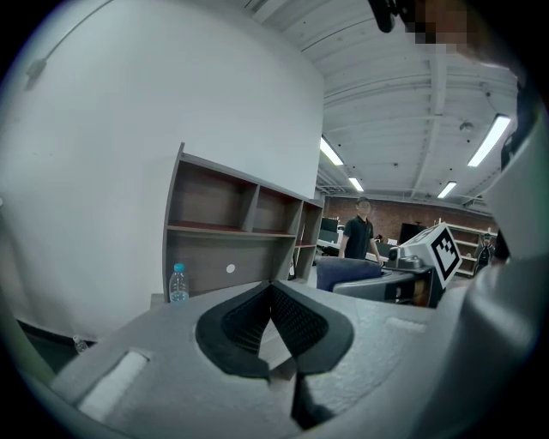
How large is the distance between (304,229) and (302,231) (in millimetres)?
25

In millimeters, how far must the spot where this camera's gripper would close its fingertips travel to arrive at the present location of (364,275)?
112

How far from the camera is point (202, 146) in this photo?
0.482 meters

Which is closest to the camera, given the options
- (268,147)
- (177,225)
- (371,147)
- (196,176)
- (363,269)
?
(363,269)

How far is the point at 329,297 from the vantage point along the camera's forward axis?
7.7 centimetres

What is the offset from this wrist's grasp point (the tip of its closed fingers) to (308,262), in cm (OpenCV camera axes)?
(25.4, 29.0, 83.1)

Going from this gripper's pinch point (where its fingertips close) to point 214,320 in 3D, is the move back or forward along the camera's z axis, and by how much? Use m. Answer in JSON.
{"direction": "back", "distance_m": 0.057}

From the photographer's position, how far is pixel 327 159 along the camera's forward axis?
132.55 inches

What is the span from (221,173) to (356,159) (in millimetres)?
3770

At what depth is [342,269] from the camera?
147 millimetres

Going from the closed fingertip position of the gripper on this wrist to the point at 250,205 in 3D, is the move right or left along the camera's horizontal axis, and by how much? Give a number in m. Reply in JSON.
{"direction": "left", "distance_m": 0.108}

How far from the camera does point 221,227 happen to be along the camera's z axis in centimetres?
51.8

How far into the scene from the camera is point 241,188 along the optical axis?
2.053 feet

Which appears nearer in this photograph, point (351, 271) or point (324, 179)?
point (351, 271)

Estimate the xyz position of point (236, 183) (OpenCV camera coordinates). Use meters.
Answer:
(-0.171, -0.159, 0.565)

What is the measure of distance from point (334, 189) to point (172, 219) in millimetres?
5405

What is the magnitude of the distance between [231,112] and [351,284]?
78.8 cm

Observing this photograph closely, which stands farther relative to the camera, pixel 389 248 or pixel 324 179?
pixel 324 179

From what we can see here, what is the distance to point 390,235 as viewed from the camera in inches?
162.14

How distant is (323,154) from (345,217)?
2850mm

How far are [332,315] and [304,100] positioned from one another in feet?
4.476

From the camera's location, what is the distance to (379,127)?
163.1 centimetres

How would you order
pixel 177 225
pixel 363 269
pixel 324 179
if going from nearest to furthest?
pixel 363 269, pixel 177 225, pixel 324 179

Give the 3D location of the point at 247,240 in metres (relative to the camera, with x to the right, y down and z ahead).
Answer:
(-0.145, 0.124, 0.696)

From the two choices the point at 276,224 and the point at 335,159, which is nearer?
the point at 276,224

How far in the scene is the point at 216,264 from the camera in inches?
23.29

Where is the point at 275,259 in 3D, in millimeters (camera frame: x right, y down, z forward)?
(12, 274, 831)
